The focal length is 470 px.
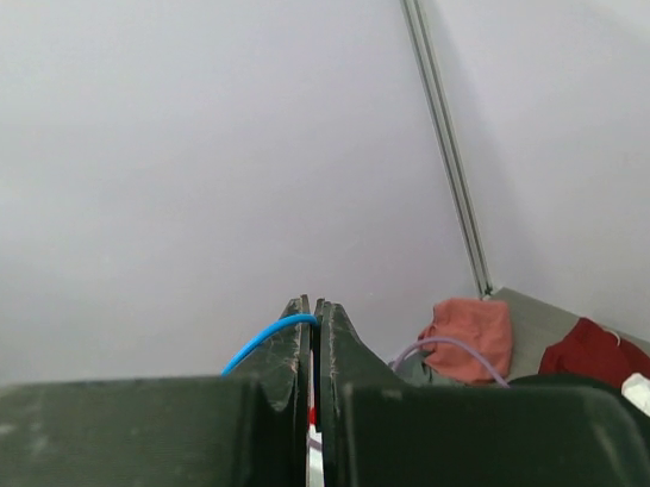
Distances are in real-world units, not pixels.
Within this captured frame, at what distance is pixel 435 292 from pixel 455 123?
408 millimetres

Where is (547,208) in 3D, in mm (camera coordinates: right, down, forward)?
(442, -69, 923)

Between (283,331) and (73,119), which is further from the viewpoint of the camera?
(73,119)

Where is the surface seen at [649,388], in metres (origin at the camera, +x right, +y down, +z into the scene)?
(0.520, 0.233, 0.731)

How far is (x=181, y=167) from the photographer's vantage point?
2.686 feet

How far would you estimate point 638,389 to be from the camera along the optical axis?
28.89 inches

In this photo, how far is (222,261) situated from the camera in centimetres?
89.2

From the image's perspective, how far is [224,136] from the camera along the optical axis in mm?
840

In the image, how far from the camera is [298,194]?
93.0 centimetres

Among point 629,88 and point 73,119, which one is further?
point 73,119

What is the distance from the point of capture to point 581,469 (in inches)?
1.18

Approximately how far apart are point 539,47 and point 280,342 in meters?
0.823

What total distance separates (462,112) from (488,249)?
0.354 meters

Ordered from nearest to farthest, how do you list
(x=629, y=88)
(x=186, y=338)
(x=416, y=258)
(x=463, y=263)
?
(x=629, y=88) < (x=186, y=338) < (x=416, y=258) < (x=463, y=263)

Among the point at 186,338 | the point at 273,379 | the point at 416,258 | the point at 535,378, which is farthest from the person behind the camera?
the point at 416,258

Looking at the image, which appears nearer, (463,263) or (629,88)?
(629,88)

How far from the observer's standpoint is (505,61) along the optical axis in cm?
83.0

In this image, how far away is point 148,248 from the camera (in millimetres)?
825

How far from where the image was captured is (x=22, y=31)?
2.218ft

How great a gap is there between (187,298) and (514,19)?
0.752m

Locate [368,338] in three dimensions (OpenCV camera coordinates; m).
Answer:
(0.103, 0.225, 1.097)

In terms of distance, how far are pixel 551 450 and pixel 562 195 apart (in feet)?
3.121

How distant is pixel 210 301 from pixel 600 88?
75.6 centimetres
